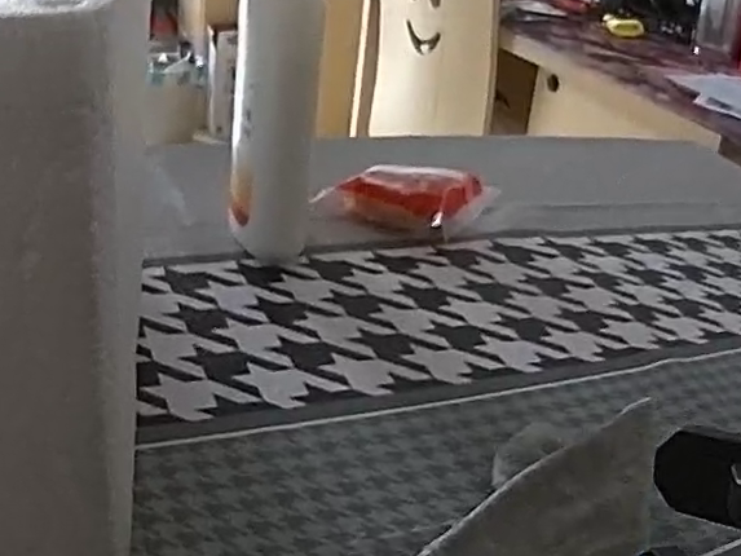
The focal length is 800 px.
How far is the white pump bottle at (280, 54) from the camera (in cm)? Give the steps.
True size ≈ 3.9 cm
Endpoints: (236, 51), (322, 57)
Size in the image = √((322 − 236)² + (57 − 51)²) = 86 px
Depth = focal length × true size / size in the image = 800 × 3.9 / 86 = 36.3 cm
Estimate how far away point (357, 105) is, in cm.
156.4
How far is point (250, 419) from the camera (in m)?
0.292
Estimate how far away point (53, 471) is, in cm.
18.3
